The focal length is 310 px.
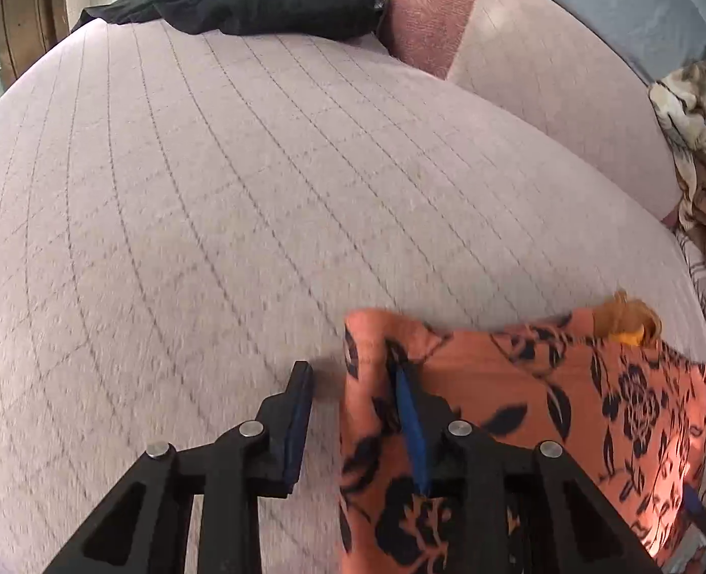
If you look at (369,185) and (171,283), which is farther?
(369,185)

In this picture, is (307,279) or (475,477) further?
(307,279)

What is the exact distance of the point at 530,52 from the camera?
0.935 ft

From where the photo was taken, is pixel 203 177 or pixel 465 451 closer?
pixel 465 451

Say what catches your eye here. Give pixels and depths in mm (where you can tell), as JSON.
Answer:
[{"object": "brown patterned blanket", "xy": [705, 145]}, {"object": "yellow-orange frill", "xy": [628, 320]}, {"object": "quilted bed", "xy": [198, 195], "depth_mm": 146}, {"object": "pink bolster", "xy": [430, 9]}]

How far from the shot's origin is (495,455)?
0.208ft

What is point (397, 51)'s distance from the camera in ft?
1.091

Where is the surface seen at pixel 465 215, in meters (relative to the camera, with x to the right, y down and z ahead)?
(0.076, -0.048, 0.197)

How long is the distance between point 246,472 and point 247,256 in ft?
0.325

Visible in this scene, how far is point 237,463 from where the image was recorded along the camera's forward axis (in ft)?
0.206

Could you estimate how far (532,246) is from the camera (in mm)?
205

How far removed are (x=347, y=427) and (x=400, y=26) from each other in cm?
45.5

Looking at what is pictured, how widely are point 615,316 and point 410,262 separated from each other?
16.5 centimetres

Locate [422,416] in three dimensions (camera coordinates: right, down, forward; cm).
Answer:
(2.0, 3.7, 8.2)

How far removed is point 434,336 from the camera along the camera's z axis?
0.118 m

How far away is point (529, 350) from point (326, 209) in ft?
0.415

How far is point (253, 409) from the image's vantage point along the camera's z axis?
11.1 cm

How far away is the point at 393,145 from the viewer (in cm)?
21.0
